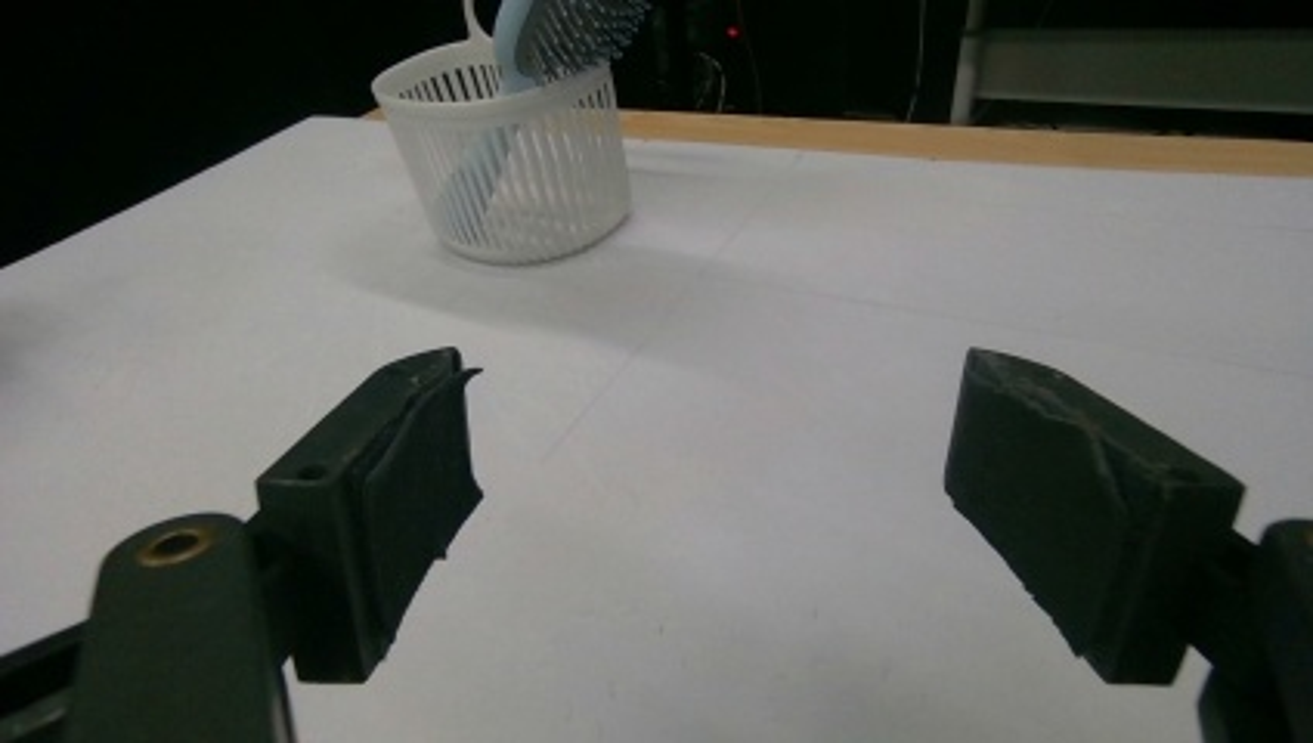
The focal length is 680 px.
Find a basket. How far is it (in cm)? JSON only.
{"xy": [512, 171], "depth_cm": 33.4}
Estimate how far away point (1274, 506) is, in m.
0.202
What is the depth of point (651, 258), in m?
0.360
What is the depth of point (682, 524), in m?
0.227
